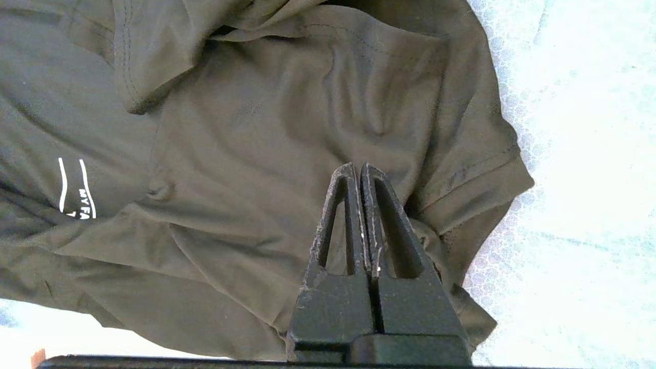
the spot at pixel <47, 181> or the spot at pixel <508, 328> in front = The spot at pixel <508, 328>.
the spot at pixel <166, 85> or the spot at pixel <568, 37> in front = The spot at pixel <568, 37>.
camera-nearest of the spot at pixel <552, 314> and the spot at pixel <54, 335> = The spot at pixel <552, 314>.
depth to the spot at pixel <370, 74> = 18.0 cm.
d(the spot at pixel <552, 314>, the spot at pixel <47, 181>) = 38.2 cm.
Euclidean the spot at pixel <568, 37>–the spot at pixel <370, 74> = 10.0 cm.
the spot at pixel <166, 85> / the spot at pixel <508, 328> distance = 25.7 cm.
